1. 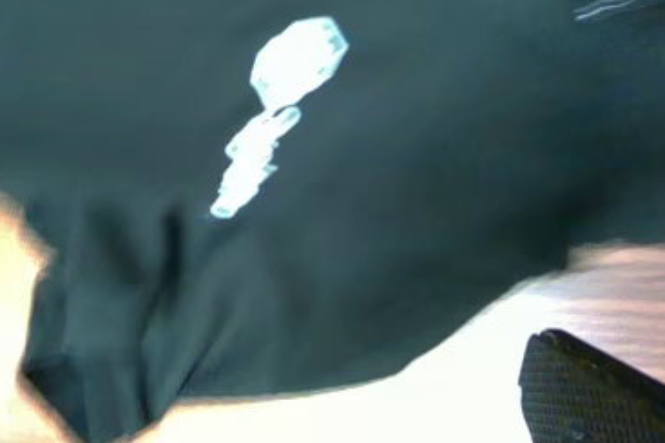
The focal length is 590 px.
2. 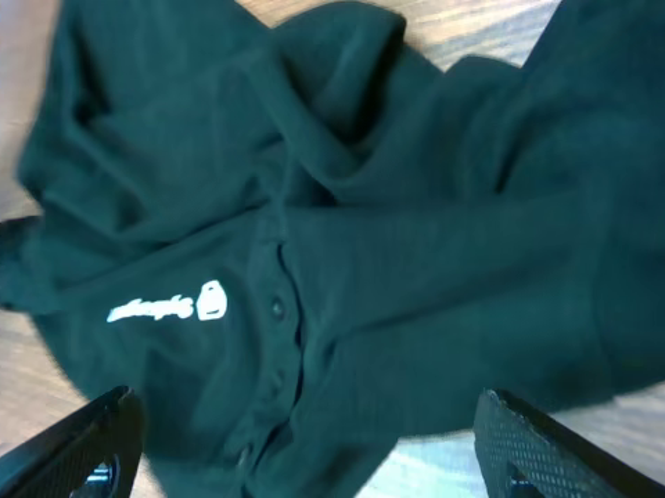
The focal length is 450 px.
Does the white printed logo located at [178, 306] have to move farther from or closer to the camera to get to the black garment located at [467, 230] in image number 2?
closer

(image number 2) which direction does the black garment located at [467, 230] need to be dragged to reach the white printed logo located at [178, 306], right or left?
left

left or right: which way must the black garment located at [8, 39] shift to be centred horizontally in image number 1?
right

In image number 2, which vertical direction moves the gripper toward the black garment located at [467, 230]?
up

